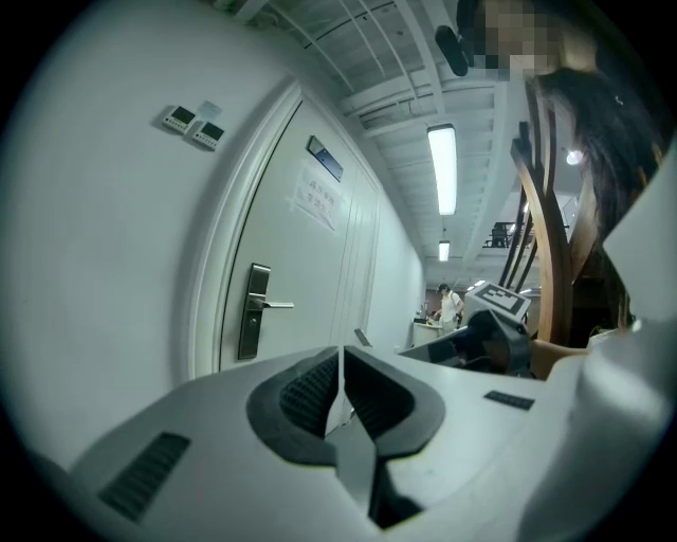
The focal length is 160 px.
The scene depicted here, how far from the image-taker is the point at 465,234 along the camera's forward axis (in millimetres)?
2432

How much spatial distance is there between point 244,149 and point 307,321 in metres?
0.69

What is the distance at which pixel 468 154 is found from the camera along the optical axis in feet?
3.32

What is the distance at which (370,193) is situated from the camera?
3.663 ft

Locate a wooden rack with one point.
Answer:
[549, 245]

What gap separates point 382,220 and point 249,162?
45.31 inches

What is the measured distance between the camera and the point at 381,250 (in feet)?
4.44

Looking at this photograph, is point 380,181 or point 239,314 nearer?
point 239,314

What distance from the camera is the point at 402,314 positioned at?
2248mm

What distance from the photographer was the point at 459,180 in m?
1.35

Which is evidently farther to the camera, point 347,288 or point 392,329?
point 392,329

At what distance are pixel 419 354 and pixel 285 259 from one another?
541 millimetres

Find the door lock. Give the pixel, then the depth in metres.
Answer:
(254,310), 0.472 metres

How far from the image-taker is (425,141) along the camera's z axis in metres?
1.05

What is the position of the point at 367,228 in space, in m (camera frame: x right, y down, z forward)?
(0.203, -0.301, 1.099)

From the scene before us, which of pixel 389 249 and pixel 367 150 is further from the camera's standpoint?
pixel 389 249

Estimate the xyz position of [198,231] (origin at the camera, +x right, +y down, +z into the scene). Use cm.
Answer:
(-36.8, -10.3, 33.3)

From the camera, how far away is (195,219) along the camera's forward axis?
0.32 meters

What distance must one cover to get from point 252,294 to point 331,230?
484 mm
